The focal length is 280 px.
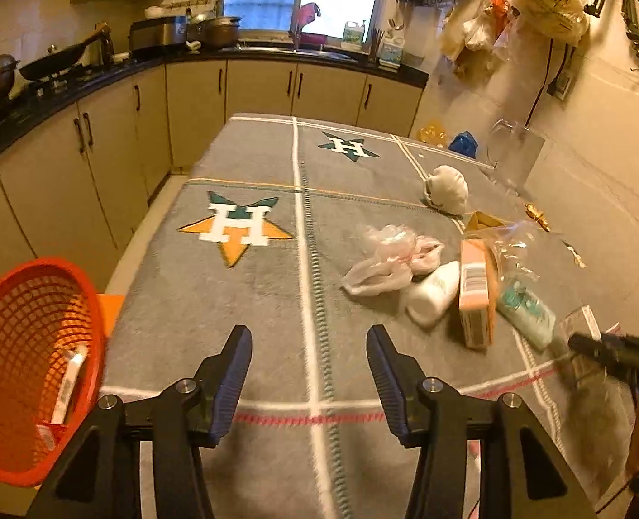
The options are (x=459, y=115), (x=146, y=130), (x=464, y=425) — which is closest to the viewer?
(x=464, y=425)

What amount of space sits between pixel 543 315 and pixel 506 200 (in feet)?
1.049

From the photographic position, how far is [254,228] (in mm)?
252

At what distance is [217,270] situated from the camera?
0.208 meters

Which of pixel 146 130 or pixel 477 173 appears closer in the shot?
pixel 477 173

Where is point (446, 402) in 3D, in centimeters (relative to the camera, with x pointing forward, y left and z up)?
(6.7, -3.7, -4.1)

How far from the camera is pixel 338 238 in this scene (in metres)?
0.265

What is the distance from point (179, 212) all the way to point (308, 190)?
14.7 centimetres

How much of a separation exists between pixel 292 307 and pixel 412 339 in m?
0.095

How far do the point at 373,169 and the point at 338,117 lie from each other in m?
1.181

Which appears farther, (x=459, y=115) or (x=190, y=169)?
(x=190, y=169)

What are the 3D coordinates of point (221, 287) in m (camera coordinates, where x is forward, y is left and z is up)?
(0.198, 0.073, -0.021)

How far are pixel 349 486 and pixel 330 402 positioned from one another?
0.055 metres

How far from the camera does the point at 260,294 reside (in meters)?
0.202

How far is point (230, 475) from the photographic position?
0.358ft

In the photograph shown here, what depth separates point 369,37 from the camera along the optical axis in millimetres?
1448

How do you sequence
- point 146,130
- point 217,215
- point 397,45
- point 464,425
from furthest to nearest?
point 397,45, point 146,130, point 217,215, point 464,425

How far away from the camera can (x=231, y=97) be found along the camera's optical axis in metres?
1.253

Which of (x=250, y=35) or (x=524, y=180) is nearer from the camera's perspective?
(x=524, y=180)

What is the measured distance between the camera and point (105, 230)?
87.6 cm

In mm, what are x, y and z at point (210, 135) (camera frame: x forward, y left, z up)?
(1402, 625, 714)

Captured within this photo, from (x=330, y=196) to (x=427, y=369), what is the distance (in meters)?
0.215

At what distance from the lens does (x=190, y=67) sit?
1.085 m
